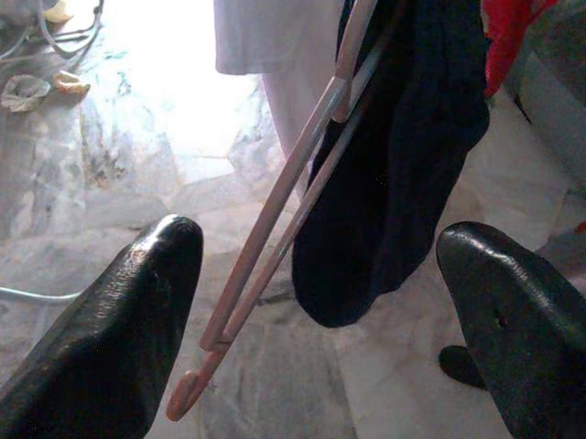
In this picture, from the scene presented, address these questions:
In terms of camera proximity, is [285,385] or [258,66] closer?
[258,66]

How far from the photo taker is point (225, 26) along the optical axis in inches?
21.63

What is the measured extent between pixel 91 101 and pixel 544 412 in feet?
5.286

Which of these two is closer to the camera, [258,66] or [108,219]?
[258,66]

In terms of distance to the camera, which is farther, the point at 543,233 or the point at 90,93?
the point at 90,93

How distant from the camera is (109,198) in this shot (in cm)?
109.1

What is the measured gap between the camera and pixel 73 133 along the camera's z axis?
1.279 metres

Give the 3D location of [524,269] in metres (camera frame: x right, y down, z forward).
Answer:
(0.045, 0.009, 0.071)

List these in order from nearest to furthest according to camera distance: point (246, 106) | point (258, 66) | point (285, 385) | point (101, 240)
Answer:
point (258, 66)
point (285, 385)
point (101, 240)
point (246, 106)

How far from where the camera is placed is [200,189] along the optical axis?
3.496 ft

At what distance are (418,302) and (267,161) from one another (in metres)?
0.574

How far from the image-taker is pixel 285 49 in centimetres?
62.8

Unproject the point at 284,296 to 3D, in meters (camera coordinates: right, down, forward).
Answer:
(-0.025, 0.175, 0.863)

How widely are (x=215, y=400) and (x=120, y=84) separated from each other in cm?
121.7

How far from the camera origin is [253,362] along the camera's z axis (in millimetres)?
791

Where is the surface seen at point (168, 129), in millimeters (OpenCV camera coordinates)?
(-424, -310, 1230)

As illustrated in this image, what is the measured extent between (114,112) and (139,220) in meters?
0.531

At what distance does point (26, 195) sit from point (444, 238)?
1.371 meters

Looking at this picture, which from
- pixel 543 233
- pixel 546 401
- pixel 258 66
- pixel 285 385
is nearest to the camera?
pixel 546 401

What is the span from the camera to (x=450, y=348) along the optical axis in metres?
0.744

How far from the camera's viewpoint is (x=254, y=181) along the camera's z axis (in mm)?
1058

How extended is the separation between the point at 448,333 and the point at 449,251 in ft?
2.549

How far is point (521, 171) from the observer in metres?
0.962
